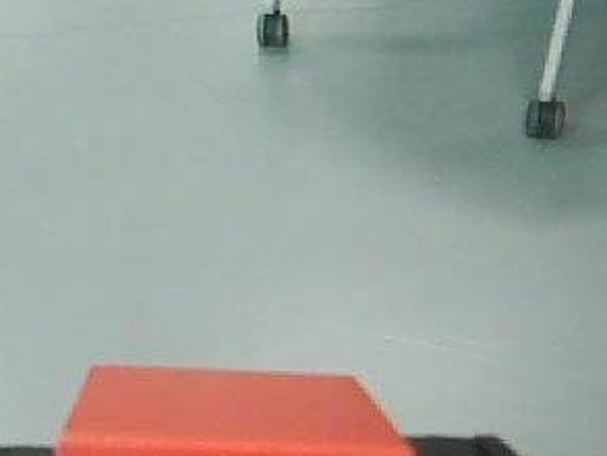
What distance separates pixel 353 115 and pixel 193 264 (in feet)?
1.641

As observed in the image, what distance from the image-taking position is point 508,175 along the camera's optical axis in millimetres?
1537

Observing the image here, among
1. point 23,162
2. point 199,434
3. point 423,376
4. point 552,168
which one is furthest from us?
point 552,168

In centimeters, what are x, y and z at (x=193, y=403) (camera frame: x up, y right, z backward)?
(-1.8, -1.1, -10.3)

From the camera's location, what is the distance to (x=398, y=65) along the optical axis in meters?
1.717

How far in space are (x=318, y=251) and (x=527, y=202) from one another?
307 mm

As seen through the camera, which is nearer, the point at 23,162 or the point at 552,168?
the point at 23,162

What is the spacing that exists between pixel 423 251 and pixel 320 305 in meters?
0.164

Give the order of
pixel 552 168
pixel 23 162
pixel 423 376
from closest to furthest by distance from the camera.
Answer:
pixel 23 162
pixel 423 376
pixel 552 168

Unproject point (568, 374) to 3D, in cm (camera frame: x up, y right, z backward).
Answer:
(-17.5, 31.5, -124.4)

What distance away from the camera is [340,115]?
1.639 metres

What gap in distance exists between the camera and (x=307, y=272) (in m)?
1.397

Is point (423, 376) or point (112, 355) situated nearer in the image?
point (112, 355)

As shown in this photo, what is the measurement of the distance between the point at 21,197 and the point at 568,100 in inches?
38.06

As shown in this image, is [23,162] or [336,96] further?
[336,96]

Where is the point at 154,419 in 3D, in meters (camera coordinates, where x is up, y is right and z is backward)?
(-0.018, -0.014, -0.095)

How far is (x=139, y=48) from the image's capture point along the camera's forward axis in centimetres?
142.4

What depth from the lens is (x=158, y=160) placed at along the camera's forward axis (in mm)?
1242

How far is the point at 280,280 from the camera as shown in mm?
1360

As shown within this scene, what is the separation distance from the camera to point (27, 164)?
101.3 centimetres

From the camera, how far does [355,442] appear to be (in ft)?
0.312

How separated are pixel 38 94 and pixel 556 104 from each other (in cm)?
79.3

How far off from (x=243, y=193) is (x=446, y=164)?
0.337m
